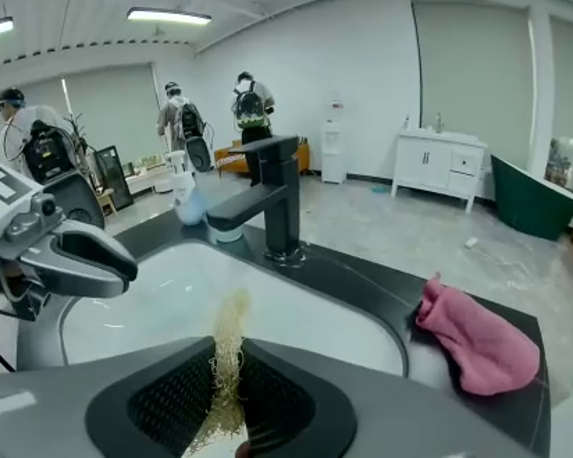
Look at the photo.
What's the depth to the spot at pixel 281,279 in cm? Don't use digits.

Thirty-one centimetres.

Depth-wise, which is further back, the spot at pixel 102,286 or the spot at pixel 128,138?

The spot at pixel 128,138.

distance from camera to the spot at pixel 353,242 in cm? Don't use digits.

One hundred seventy-nine centimetres.

